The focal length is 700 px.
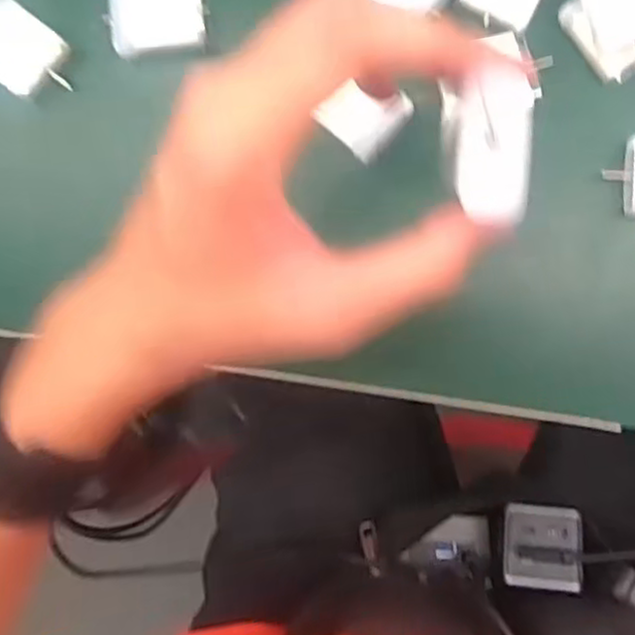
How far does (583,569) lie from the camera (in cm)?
45.1

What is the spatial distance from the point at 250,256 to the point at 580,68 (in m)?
0.246

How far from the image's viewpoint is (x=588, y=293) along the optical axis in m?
0.360

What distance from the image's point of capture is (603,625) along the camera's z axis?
1.388ft

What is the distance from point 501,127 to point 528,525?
329 mm

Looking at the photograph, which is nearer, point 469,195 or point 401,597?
point 469,195

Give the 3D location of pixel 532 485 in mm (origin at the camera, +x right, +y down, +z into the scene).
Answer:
(171, 130, 563)

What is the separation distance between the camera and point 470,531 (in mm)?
516

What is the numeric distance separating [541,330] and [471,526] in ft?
0.648

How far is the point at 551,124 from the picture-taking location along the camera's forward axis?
354 millimetres

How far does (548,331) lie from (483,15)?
17.6 centimetres

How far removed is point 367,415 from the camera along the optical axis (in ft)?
1.857

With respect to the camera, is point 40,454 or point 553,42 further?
point 553,42

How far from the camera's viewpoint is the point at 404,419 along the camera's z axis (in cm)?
60.3

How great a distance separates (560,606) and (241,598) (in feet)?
0.771

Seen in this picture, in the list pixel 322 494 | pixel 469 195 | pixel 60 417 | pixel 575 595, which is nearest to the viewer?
pixel 469 195

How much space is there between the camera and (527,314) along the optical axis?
37.5cm

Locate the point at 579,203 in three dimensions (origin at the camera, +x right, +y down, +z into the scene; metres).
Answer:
(0.139, -0.060, 0.354)

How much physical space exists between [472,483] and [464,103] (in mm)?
511

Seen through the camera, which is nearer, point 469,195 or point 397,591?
point 469,195

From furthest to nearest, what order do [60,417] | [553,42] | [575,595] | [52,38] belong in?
[575,595] > [52,38] > [553,42] > [60,417]

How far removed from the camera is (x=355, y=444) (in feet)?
1.822

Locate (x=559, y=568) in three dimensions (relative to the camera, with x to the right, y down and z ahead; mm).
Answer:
(152, 153, 449)
